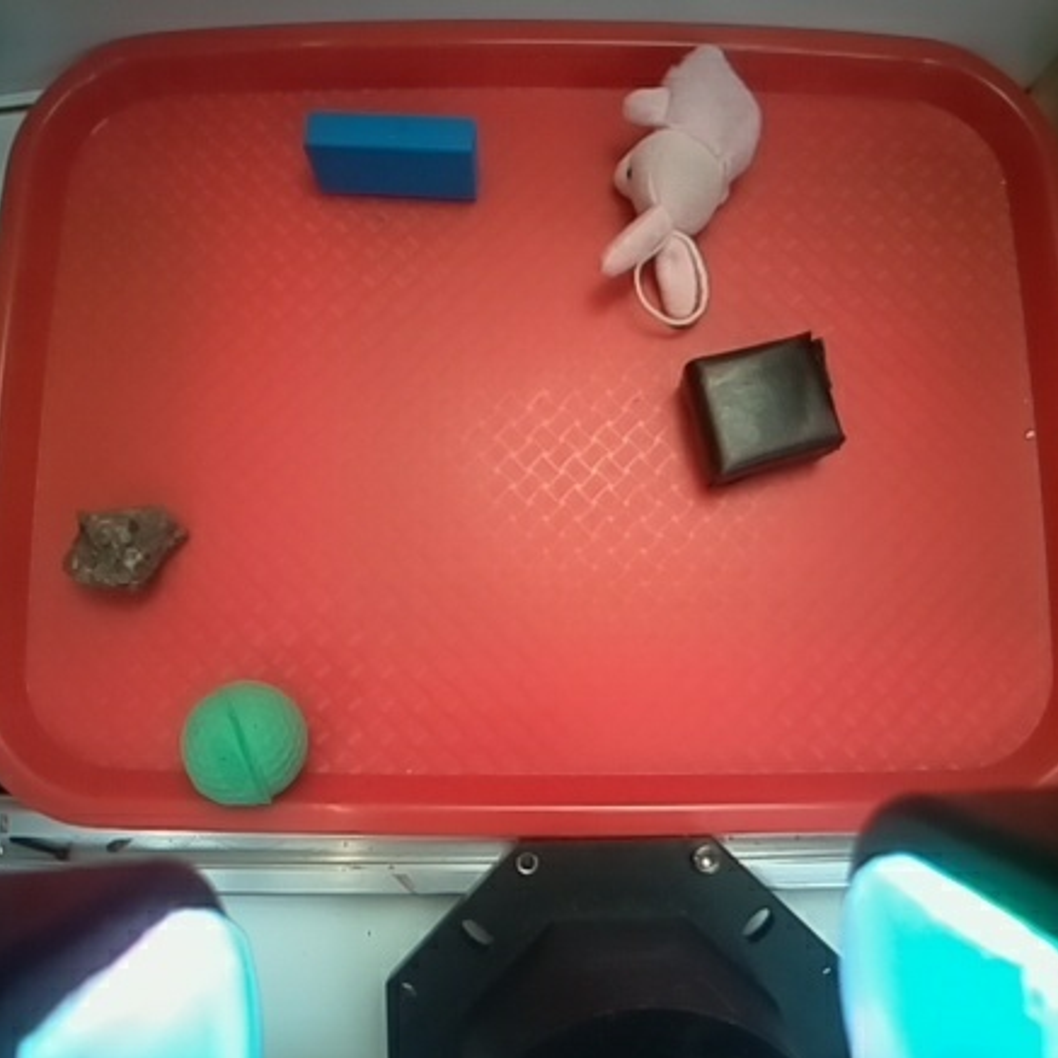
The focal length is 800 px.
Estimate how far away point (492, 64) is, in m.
0.30
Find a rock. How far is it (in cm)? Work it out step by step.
Position in the image: (122, 548)
Edge pixels: (69, 550), (175, 550)
Size in the image = 175 - 69 = 106 px
Physical size: about 3.8 cm
Distance = focal length * physical size / size in the image = 800 * 3.8 / 106 = 28.7 cm
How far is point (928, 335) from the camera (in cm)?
30.7
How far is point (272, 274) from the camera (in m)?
0.30
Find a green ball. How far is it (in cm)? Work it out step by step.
Position in the image: (245, 742)
Edge pixels: (245, 681), (245, 805)
Size in the image = 805 - 681 = 124 px
Physical size: about 4.0 cm
Distance = focal length * physical size / size in the image = 800 * 4.0 / 124 = 25.8 cm
